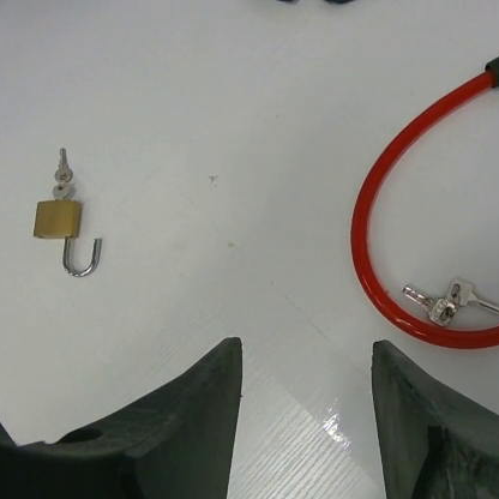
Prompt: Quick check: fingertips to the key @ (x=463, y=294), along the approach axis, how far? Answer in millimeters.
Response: 134mm in the pointing direction.

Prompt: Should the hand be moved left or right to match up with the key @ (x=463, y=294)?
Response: Easy: right.

